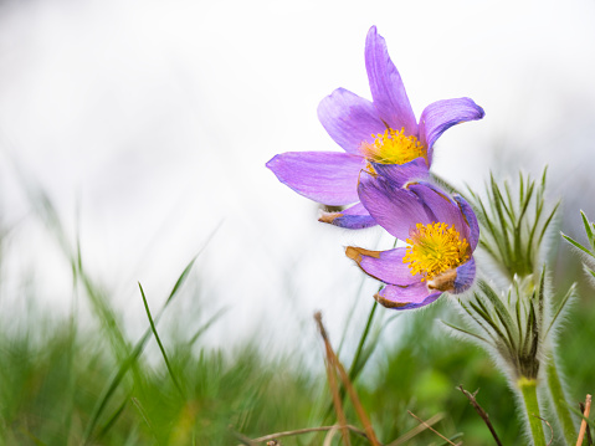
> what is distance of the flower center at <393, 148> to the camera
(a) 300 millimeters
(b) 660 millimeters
a
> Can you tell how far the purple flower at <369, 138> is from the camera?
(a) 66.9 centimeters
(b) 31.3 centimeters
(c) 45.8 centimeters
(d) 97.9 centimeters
b
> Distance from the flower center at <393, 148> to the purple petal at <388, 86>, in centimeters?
1.9 centimeters
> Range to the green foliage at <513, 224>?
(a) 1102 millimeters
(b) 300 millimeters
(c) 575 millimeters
b
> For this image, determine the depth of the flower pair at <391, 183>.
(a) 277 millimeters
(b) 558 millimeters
a
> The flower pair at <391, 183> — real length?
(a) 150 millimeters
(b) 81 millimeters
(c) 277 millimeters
b
